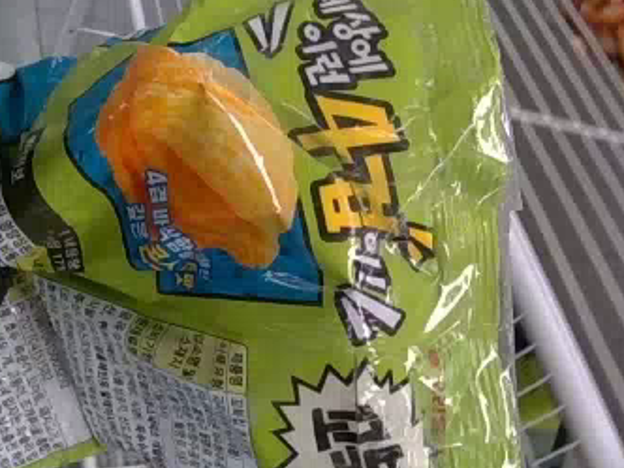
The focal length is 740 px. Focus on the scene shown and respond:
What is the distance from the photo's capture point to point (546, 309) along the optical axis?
0.286 m

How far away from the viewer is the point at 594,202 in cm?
35.9

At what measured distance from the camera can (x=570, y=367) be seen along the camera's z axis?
10.90 inches

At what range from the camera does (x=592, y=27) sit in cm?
47.9

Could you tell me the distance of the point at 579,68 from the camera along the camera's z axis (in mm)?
435

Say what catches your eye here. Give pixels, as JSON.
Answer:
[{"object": "bag", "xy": [410, 141]}]

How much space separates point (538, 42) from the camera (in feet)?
1.412
